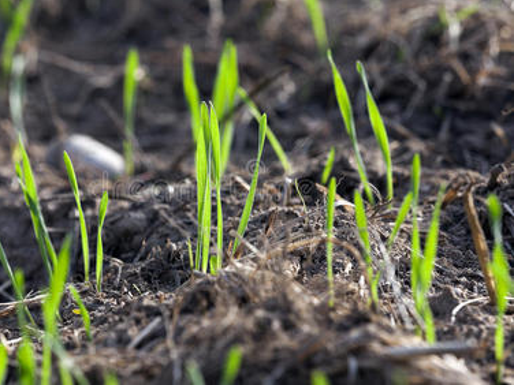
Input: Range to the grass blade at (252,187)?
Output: 422mm
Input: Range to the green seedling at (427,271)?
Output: 375mm
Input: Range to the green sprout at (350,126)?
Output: 463mm
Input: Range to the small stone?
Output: 621mm
